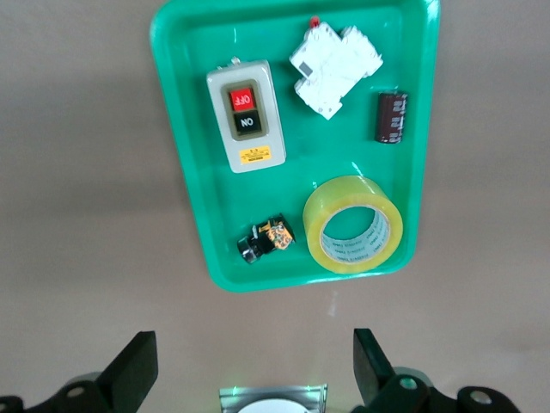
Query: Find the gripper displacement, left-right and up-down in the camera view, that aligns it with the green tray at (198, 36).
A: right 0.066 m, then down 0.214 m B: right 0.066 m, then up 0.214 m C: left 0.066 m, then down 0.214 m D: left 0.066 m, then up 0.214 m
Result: D
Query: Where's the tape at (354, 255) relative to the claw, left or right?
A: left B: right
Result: B
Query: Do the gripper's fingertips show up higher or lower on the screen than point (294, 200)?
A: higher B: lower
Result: B
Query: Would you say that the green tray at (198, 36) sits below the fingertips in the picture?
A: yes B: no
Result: B
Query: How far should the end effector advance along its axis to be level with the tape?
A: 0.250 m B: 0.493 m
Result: A
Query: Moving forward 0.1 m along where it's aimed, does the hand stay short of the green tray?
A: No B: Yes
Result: B
